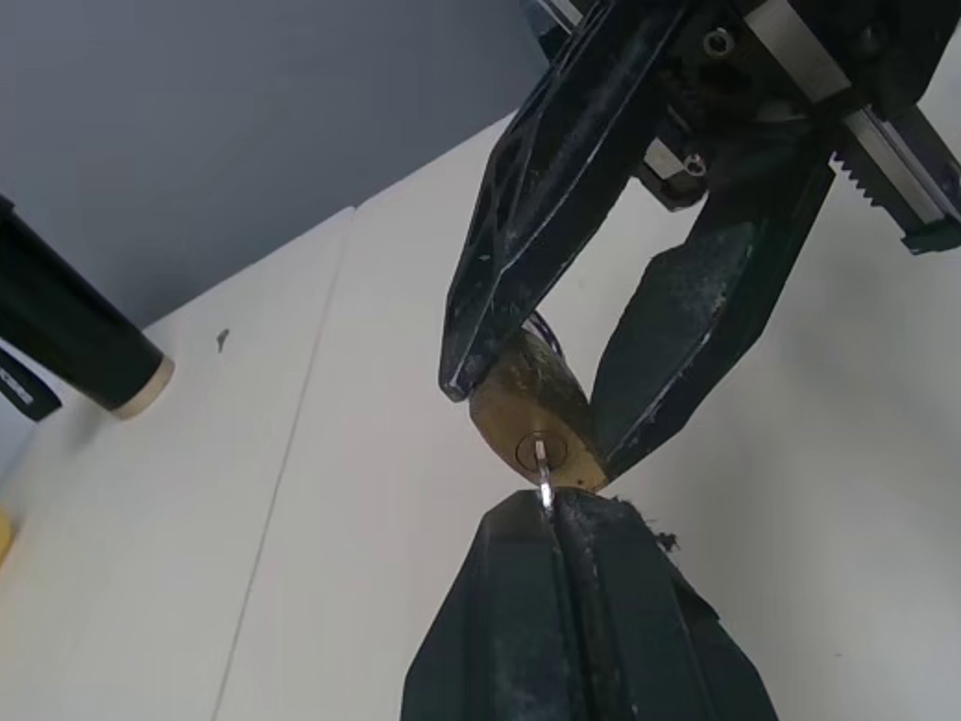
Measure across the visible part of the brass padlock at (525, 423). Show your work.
Real size ≈ 1.7 cm
Edge pixels: (488, 444), (582, 393)
Size in the image = √((582 − 488)² + (444 − 393)²) = 107 px
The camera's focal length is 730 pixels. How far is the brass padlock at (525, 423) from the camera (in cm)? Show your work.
Depth = focal length × real size / size in the image = 730 × 1.7 / 107 = 11.6 cm
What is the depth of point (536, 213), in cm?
10.2
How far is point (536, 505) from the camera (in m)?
0.09
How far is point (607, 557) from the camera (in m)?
0.07
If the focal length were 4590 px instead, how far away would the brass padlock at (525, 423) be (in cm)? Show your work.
Depth = focal length × real size / size in the image = 4590 × 1.7 / 107 = 72.9 cm
